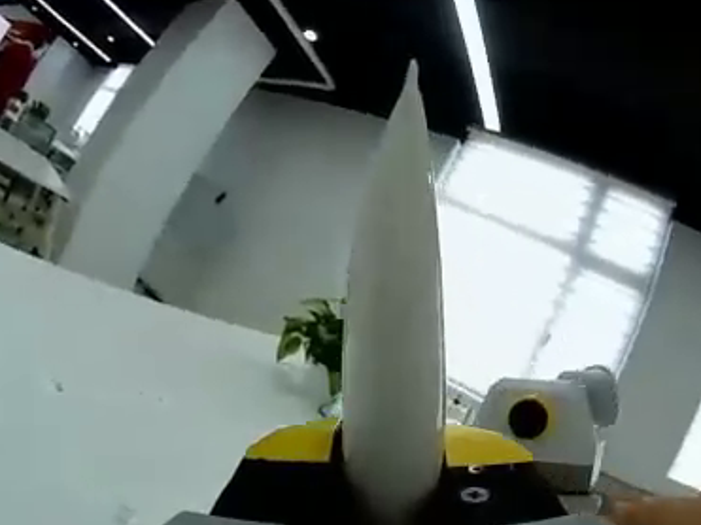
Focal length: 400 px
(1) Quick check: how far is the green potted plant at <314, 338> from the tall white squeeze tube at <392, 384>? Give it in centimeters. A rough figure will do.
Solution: Approximately 118cm
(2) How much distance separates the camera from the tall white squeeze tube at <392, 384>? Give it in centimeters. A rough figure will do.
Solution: Approximately 8cm
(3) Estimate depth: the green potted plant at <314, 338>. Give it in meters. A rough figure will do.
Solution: Approximately 1.24m
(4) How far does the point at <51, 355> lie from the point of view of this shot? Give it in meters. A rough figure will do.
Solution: Approximately 0.56m
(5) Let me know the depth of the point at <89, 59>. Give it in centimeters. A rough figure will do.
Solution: Approximately 502cm
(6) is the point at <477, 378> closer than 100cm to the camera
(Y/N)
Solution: N
